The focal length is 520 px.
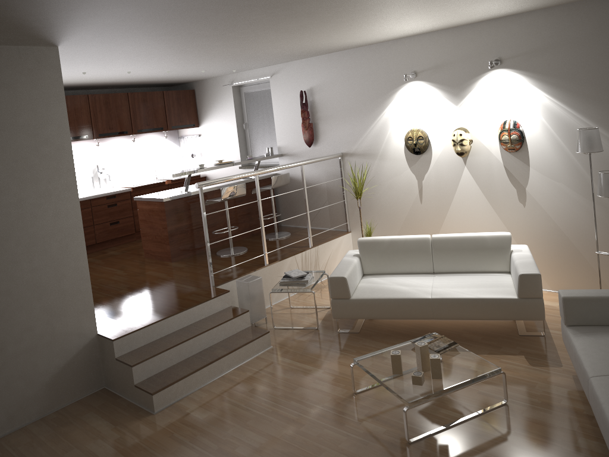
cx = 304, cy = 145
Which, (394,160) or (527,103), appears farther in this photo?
(394,160)

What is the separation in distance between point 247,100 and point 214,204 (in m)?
1.98

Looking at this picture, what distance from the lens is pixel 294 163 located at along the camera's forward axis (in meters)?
6.14

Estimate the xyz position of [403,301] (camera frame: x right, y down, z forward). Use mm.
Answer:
(855, 1349, 4498)

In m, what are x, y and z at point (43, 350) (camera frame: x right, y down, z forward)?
(-1.99, 1.56, 3.96)

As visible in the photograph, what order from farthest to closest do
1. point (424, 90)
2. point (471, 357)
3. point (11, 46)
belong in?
point (424, 90), point (11, 46), point (471, 357)

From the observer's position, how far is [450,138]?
5.78 m

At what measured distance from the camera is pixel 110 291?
539 cm

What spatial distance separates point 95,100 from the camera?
7437 millimetres

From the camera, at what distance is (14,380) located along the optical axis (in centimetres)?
381

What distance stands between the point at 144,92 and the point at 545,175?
574 centimetres

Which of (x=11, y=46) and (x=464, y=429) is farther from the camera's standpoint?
(x=11, y=46)

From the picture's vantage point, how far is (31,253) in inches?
155

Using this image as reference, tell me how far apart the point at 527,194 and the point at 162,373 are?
3820 mm

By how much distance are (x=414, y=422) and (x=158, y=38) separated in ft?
11.1

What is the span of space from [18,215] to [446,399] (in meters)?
3.35

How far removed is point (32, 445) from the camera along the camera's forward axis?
141 inches

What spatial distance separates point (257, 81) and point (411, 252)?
3794 millimetres

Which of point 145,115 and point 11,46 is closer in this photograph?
point 11,46

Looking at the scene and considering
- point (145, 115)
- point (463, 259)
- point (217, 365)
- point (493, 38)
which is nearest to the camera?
point (217, 365)

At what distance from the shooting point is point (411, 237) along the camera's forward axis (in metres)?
5.13

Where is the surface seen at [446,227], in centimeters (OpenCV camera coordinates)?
(163, 93, 594)

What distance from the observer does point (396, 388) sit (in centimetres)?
331
